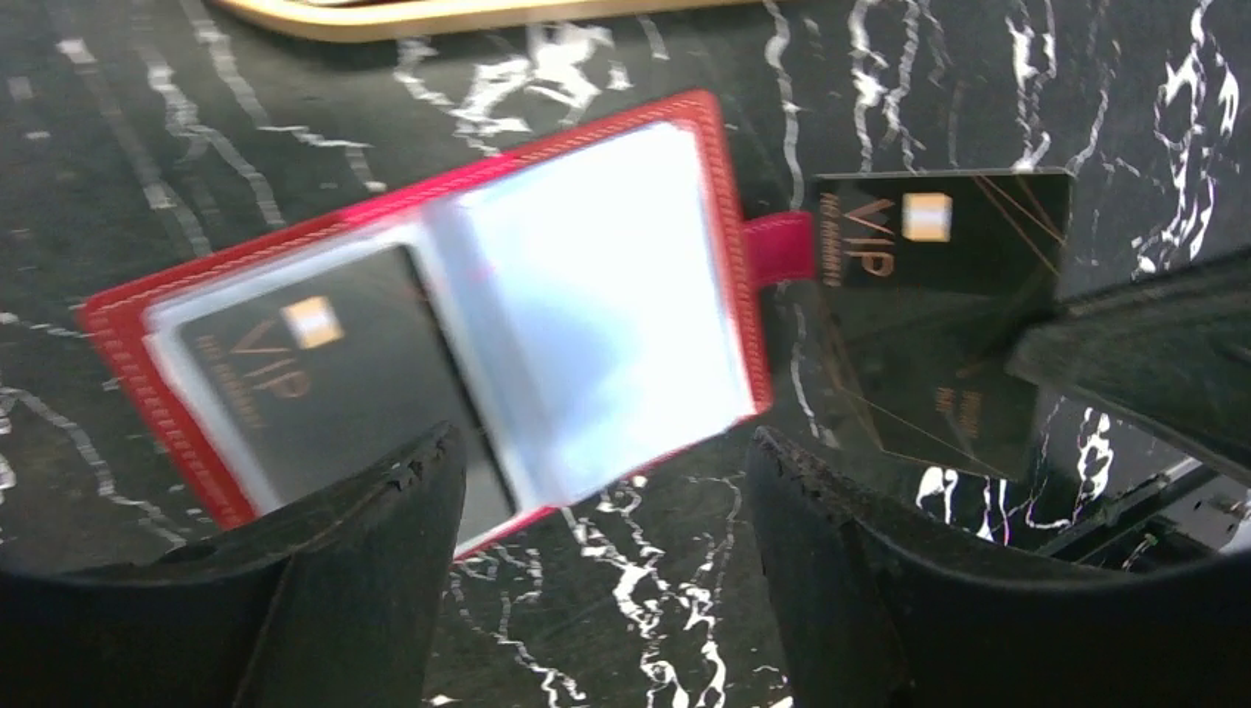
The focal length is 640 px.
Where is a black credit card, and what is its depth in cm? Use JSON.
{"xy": [323, 360], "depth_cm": 15.0}
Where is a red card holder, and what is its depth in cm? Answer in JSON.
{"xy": [115, 310], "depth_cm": 13.6}
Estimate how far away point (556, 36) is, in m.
0.16
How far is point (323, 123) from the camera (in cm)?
14.3
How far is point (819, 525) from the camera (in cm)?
9.7
